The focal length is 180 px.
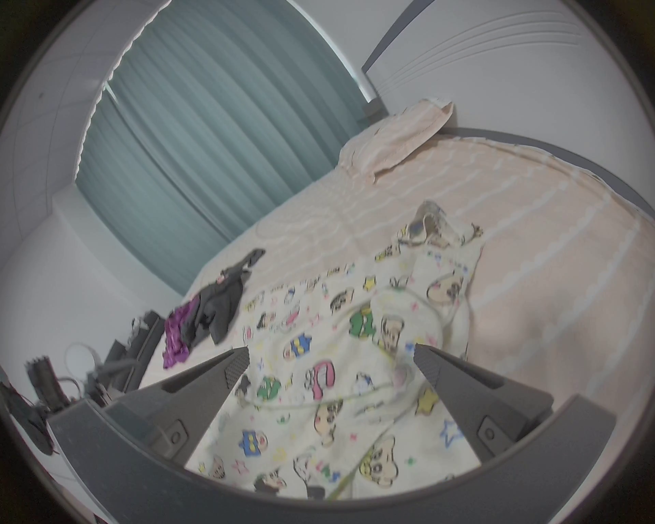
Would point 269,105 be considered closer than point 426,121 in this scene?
No

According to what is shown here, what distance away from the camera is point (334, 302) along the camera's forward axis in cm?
27.2

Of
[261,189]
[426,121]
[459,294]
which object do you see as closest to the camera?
[459,294]

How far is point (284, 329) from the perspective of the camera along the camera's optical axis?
0.299 metres

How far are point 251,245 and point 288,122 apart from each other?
3.331 ft

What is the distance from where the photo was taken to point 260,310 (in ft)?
1.264

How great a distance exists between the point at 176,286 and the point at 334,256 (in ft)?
9.403

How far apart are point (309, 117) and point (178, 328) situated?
1.517 meters

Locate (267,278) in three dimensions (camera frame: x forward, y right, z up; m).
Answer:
(0.487, -0.168, -0.047)

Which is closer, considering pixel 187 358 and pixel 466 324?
pixel 466 324

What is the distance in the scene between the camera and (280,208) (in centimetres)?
110.7

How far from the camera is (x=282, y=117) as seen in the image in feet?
3.540

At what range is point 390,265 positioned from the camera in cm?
25.1

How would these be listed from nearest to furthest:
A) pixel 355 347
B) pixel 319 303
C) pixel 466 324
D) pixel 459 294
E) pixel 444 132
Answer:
pixel 466 324
pixel 459 294
pixel 355 347
pixel 319 303
pixel 444 132

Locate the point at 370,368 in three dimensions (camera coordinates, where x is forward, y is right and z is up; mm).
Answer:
(168, 46, -113)

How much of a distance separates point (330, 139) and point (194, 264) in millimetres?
2062

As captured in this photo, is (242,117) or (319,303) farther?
(242,117)

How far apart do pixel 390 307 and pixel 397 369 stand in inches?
3.03

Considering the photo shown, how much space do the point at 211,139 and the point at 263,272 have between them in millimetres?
1396

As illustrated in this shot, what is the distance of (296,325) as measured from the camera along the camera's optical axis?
0.954 feet

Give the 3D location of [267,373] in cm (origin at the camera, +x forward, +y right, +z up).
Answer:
(24.3, -9.4, -17.5)

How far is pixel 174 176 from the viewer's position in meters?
1.232

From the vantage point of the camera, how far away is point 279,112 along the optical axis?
1054mm
